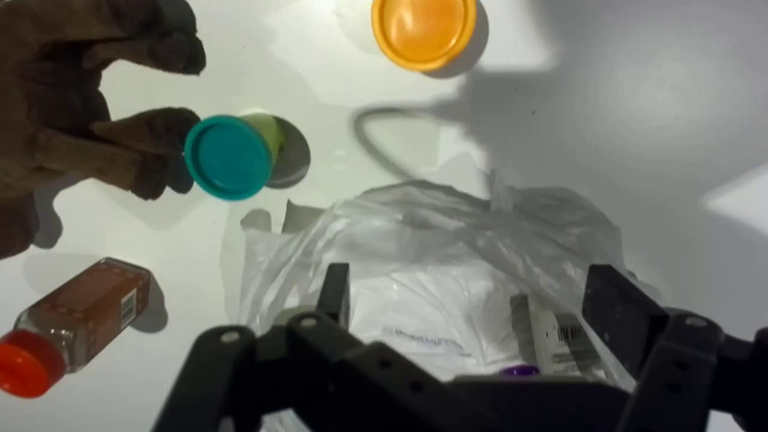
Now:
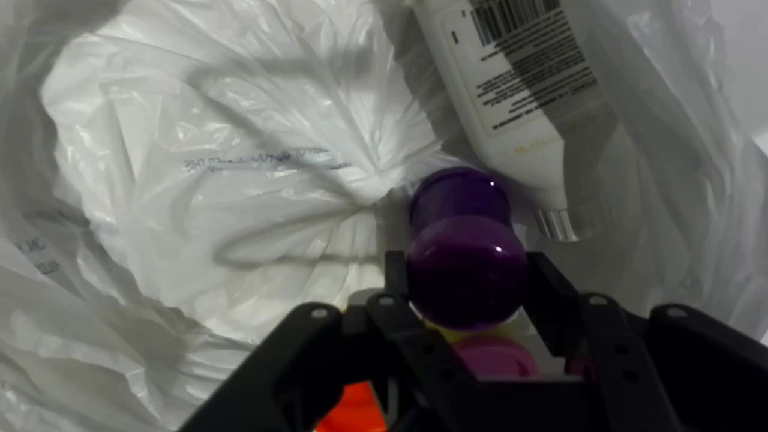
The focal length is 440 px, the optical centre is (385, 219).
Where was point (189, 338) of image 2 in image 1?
hidden
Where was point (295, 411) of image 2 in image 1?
on the gripper
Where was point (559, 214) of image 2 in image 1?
hidden
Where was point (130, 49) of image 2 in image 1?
[383, 277]
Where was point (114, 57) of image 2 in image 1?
[373, 277]
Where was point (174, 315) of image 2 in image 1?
hidden
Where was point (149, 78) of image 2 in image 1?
[385, 289]
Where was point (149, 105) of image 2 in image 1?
[379, 300]
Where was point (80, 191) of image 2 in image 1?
hidden
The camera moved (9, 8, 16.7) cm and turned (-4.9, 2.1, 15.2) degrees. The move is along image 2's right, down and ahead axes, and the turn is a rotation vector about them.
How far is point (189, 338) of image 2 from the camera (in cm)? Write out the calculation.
Match in image 1: hidden, so can't triangulate
Depth by eye: about 23.1 cm
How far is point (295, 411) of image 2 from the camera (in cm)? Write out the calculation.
Match in image 1: it moves with the camera, so can't triangulate
Depth by eye: about 9.6 cm
